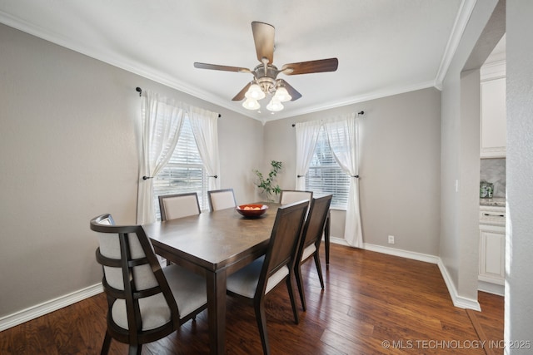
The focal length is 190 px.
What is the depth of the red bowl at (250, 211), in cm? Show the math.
Opposite edges: (236, 208), (267, 208)
Physical span: about 32.3 cm
Span in the image = 267 - 236 = 31 px
Distance = focal length * physical span / span in the image = 190 * 32.3 / 31 = 198.0 cm
